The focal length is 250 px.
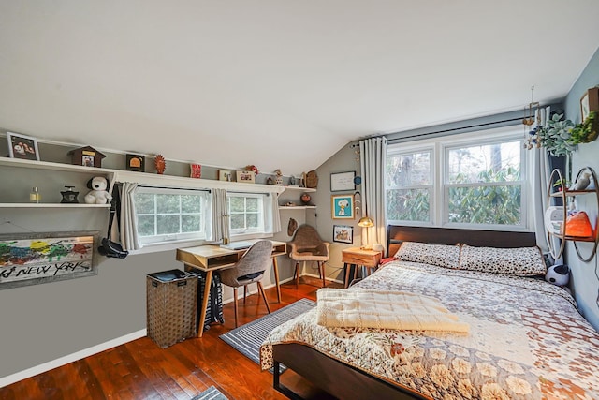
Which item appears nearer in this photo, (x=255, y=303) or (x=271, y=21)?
(x=271, y=21)

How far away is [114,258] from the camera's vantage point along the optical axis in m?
2.31

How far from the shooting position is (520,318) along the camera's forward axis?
1561mm

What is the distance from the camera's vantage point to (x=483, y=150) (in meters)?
3.06

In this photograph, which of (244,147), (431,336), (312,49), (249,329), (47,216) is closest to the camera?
(431,336)

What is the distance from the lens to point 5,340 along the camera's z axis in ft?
5.98

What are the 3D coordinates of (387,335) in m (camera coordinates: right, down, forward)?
(0.47, 0.72, 1.35)

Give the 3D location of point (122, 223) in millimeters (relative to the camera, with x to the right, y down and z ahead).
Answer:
(-1640, 216, 2336)

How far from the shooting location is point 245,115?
2609 millimetres

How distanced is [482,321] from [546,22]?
1751 mm

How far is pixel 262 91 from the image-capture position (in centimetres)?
227

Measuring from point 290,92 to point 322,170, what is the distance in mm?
2152

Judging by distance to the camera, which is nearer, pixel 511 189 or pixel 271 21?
pixel 271 21

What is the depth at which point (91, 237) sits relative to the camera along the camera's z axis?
221cm

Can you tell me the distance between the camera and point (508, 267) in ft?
8.00

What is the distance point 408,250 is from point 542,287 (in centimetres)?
120

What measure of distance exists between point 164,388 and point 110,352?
0.82 metres

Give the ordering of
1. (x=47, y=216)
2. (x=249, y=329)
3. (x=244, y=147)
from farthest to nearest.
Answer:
(x=244, y=147)
(x=249, y=329)
(x=47, y=216)

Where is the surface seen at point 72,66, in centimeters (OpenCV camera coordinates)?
(-148, -87, 164)

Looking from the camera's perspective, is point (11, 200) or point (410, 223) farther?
point (410, 223)

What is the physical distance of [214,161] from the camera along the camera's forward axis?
3105mm

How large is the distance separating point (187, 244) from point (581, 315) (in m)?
3.56

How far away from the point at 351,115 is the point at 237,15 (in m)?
1.80
